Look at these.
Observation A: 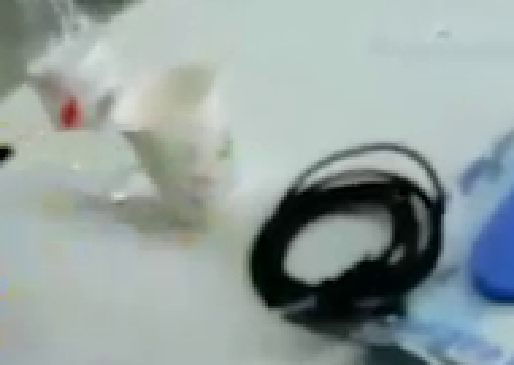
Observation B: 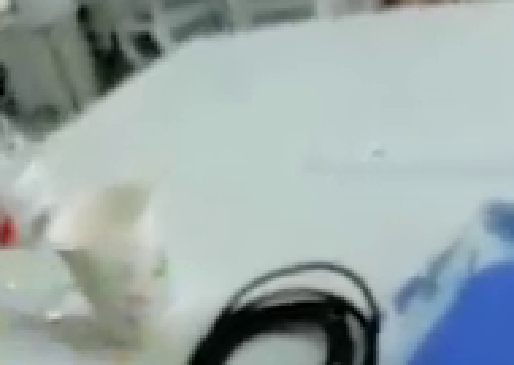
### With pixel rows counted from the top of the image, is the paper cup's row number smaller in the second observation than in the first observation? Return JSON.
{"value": "no"}

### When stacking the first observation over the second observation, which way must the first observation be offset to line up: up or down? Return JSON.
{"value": "down"}

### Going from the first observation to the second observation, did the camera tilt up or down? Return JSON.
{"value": "up"}

